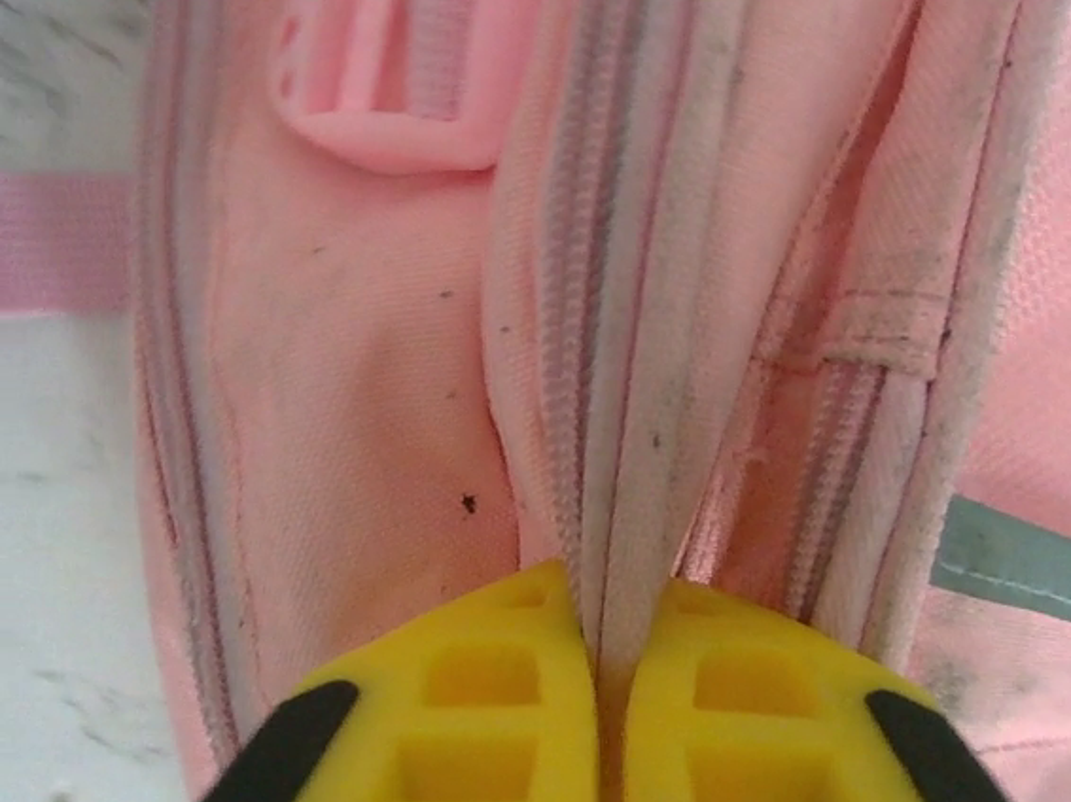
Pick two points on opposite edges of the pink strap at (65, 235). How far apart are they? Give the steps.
Real span ~ 2.5 cm
Edges: (65, 174), (65, 311)
Span in pixels = 311 - 174 = 137 px
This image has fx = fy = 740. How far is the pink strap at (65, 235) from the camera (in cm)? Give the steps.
Depth = focal length * real span / span in pixels = 740 * 2.5 / 137 = 13.5 cm
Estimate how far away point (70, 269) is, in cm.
13.5
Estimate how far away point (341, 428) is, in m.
0.110
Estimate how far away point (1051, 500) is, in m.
0.173
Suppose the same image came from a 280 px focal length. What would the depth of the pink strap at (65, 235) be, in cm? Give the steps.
Depth = focal length * real span / span in pixels = 280 * 2.5 / 137 = 5.1 cm
